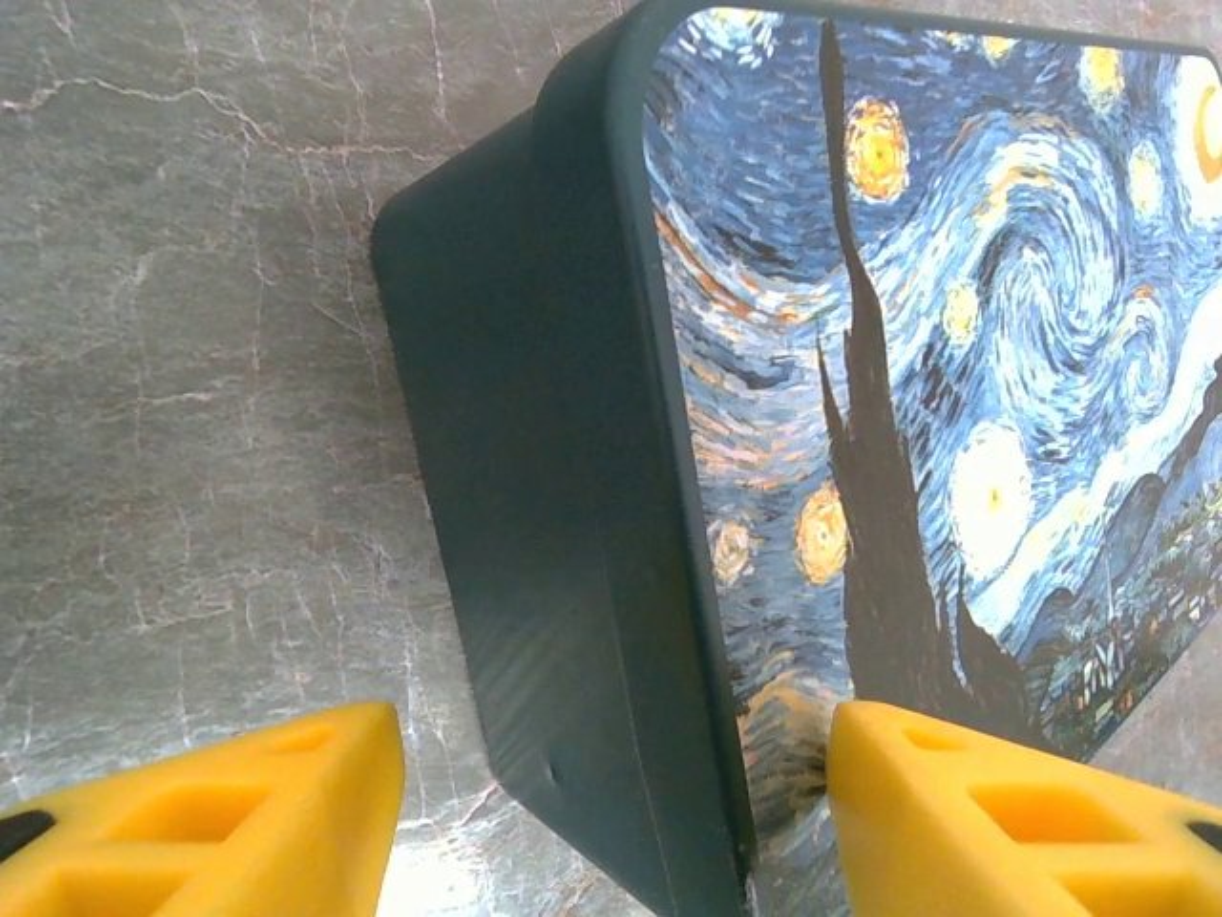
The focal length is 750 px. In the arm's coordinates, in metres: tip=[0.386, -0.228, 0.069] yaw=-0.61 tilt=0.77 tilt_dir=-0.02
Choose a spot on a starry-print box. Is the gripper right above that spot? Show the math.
Starry-print box: pixel (808, 335)
Spot straight below the gripper: (611, 738)
Offset right in the picture ≈ 0.016 m
Offset up in the picture ≈ 0.049 m
Picture right, in the arm's axes = (cos(yaw), sin(yaw)) = (cos(-0.61), sin(-0.61)) = (0.820, -0.573)
Picture up, in the arm's axes = (-sin(yaw), cos(yaw)) = (0.573, 0.820)
Move = offset right × picture right + offset up × picture up = 0.016 × (0.820, -0.573) + 0.049 × (0.573, 0.820) = (0.041, 0.031) m
New position = tip + move = (0.386, -0.228) + (0.041, 0.031) = (0.427, -0.197) m
Length of the move = √(0.041² + 0.031²) = 0.051 m
Lined up (within 0.02 m)? 0.051 ≥ 0.02, so no
